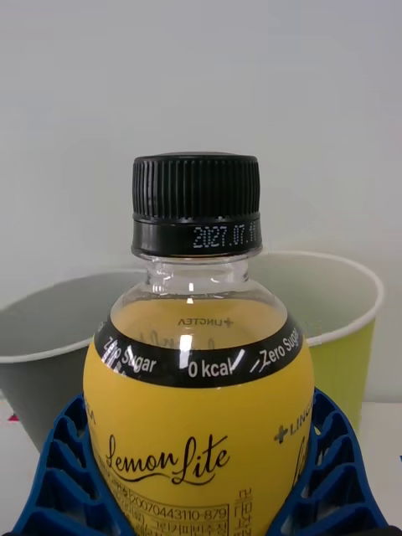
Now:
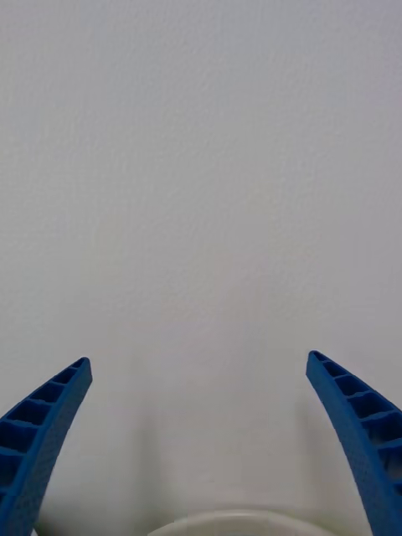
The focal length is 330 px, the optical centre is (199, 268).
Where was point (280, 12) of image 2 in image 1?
out of view
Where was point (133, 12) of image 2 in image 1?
out of view
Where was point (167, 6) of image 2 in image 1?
out of view
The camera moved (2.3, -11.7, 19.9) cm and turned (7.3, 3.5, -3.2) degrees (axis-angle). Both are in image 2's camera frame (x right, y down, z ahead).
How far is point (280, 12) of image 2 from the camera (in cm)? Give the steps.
Same point in image 1: out of view, so can't triangulate
Depth: about 16.8 cm
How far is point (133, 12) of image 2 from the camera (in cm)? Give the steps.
Same point in image 1: out of view, so can't triangulate
Depth: about 17.4 cm
